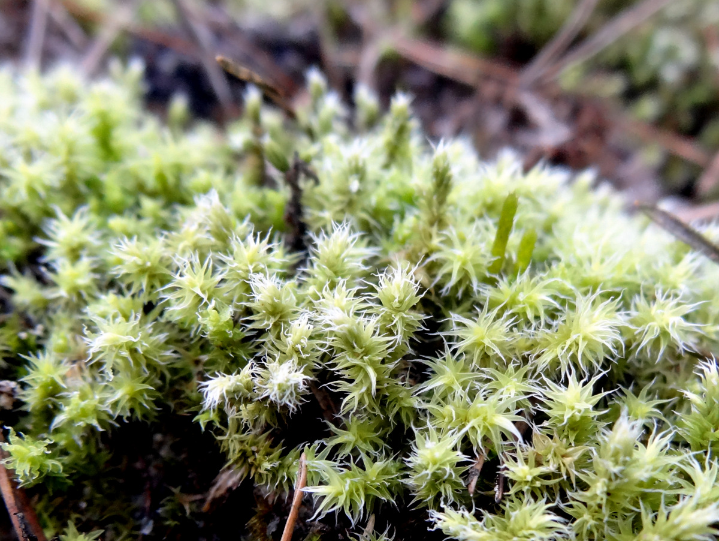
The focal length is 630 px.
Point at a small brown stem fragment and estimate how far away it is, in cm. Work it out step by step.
Position in the image: (296, 204)
Endpoints: (295, 251), (298, 155)
Size in the image = sqrt((298 - 295)^2 + (251 - 155)^2) = 96 px
Physical size ≈ 1.3 cm
Depth = focal length * physical size / size in the image = 630 * 1.3 / 96 = 8.5 cm
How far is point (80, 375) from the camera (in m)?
0.075
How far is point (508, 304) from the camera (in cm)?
7.5
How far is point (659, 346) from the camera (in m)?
0.075
